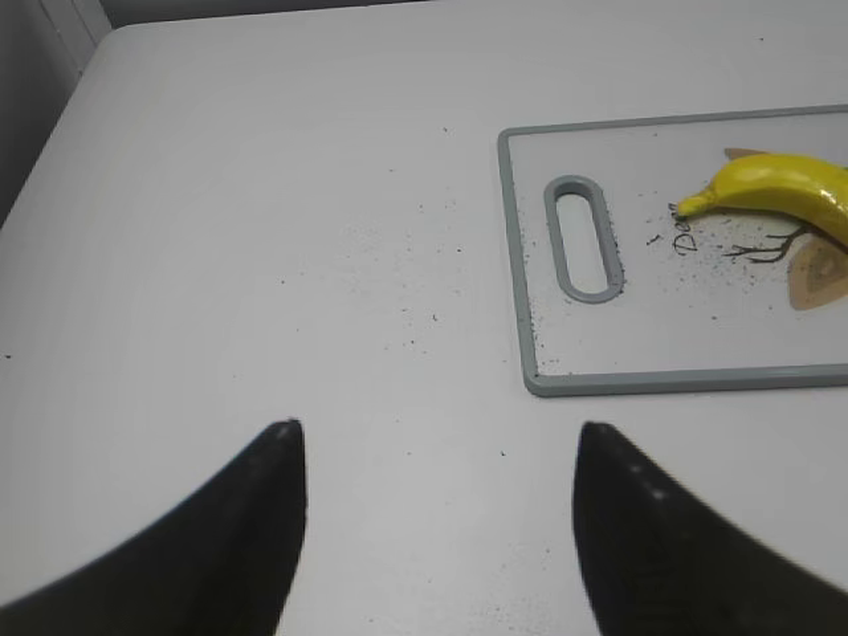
How far does the board @ (663, 351) sit from the gripper fingertips? No need to be exact. Answer: roughly 11 inches
